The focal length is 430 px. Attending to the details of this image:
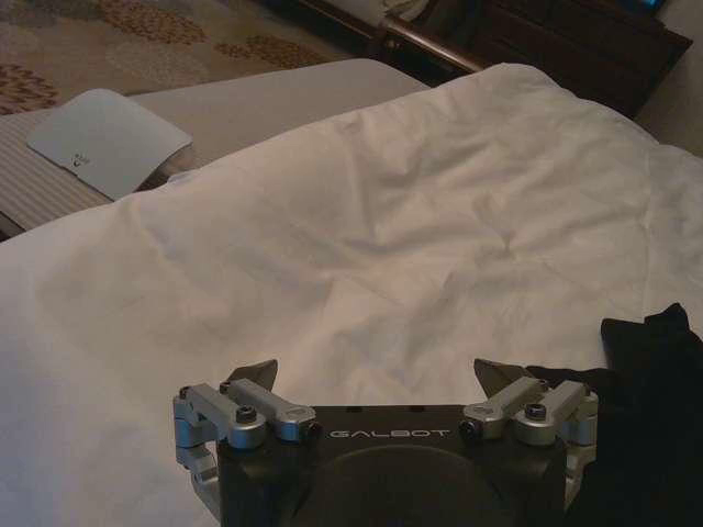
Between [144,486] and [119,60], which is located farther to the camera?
[119,60]

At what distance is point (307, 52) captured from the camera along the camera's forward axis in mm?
2758

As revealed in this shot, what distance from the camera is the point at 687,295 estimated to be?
22.19 inches

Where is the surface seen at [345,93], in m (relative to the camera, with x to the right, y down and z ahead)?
(-0.023, -0.489, 1.205)

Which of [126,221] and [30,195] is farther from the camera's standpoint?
[30,195]

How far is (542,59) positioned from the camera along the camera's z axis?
261.1 centimetres

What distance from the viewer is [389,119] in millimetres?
624

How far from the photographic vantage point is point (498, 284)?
0.441 meters

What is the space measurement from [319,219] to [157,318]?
0.180 m

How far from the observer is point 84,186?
601 millimetres

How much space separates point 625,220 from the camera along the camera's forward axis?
68.6 centimetres

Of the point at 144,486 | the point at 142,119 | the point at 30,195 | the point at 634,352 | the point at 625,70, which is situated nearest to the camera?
the point at 144,486

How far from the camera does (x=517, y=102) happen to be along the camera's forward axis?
109.7 centimetres

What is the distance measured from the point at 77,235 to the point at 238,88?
83.0cm

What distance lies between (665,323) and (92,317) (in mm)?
463

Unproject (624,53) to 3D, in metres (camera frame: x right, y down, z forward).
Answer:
(1.516, -1.215, 2.417)

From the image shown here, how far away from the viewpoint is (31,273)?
9.67 inches

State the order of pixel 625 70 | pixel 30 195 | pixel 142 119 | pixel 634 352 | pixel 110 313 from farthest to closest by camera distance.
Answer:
pixel 625 70 → pixel 142 119 → pixel 30 195 → pixel 634 352 → pixel 110 313

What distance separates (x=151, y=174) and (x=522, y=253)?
0.513 metres

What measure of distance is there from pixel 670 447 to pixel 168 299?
37.8cm

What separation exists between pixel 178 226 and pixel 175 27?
2.519 meters

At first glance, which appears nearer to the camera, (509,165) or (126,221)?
(126,221)

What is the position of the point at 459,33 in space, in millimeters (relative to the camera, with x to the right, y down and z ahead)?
(739, -1651, 3015)
